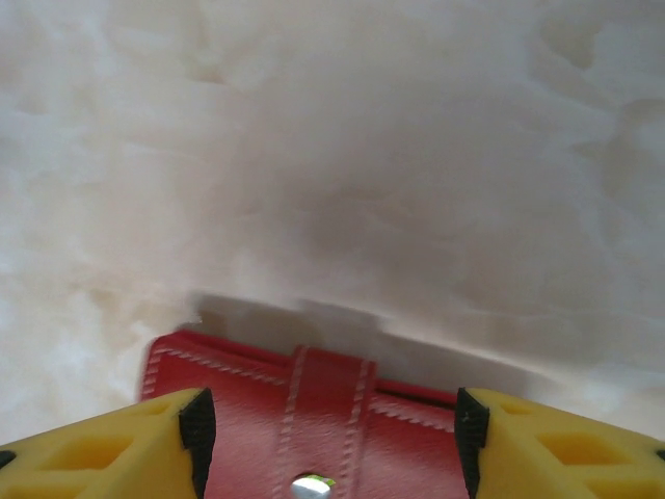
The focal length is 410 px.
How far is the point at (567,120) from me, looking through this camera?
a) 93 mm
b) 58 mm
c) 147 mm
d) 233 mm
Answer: a
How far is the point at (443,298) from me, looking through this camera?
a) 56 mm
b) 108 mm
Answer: b
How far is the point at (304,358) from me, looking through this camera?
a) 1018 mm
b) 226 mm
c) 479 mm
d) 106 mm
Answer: d
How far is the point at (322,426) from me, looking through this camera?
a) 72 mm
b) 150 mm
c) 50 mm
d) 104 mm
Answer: d
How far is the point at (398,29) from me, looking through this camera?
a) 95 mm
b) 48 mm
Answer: a
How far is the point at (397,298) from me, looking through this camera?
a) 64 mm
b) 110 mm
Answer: b
